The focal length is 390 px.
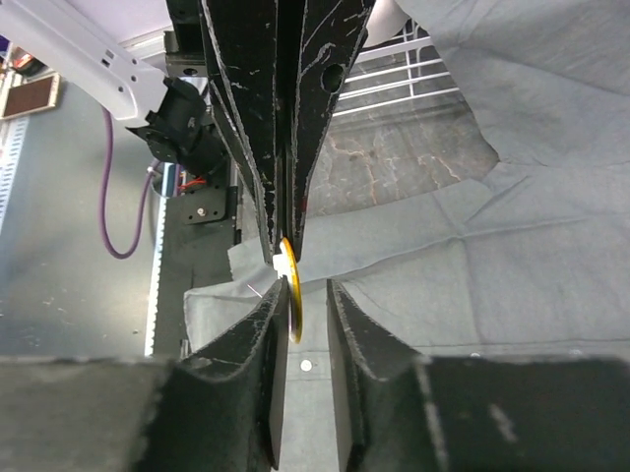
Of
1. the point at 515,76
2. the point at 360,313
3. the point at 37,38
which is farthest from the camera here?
the point at 515,76

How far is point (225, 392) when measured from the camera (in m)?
0.045

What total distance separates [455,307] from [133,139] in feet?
1.867

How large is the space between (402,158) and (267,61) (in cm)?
38.9

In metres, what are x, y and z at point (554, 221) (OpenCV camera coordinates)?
(0.255, -0.016, 0.403)

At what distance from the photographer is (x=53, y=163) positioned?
694mm

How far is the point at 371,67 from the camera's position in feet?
1.775

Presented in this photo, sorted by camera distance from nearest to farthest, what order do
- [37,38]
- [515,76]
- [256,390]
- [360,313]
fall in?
[256,390], [360,313], [37,38], [515,76]

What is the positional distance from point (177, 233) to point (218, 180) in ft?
0.315

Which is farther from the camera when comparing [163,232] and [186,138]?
[163,232]

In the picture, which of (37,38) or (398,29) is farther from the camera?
(398,29)

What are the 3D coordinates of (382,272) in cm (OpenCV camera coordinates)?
(7.9, 4.1, 44.1)

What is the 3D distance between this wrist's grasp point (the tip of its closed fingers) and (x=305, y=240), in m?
0.334

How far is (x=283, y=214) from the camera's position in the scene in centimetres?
15.5

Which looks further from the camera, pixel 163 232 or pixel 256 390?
pixel 163 232

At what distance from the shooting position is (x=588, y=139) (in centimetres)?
41.8

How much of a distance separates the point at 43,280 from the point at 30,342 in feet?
0.314

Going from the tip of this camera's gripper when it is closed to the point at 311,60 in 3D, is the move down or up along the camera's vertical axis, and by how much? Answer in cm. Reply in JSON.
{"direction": "up", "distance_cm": 7.6}

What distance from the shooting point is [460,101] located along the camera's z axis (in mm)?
483

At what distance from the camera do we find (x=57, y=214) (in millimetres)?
647

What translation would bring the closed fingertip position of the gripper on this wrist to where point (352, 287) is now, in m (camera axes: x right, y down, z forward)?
(0.048, 0.038, 0.297)

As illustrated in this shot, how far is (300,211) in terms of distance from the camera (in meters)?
0.154

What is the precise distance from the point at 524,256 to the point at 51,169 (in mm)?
767

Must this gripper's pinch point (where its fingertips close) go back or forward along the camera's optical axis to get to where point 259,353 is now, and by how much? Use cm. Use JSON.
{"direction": "back", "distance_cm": 6.9}

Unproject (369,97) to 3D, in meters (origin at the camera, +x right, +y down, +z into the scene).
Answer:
(0.077, -0.191, 0.526)

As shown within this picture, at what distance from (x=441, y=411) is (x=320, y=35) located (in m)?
0.111

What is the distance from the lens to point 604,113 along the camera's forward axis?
0.419 metres
